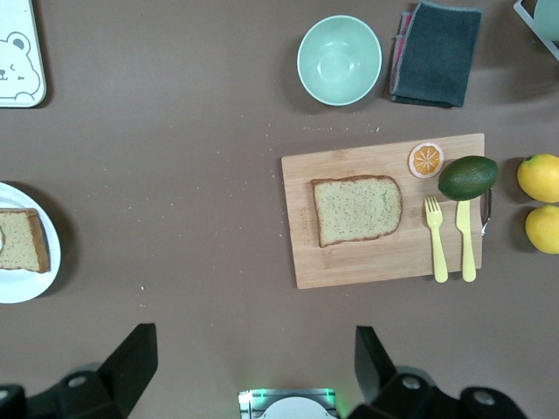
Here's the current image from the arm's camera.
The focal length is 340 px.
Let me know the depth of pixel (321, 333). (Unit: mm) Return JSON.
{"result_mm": 647}
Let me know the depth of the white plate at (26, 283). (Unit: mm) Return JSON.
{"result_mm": 602}
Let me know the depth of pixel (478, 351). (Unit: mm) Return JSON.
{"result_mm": 651}
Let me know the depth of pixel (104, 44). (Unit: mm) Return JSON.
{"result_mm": 527}
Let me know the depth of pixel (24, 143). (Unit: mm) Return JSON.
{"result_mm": 566}
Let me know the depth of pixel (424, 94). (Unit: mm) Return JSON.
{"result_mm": 515}
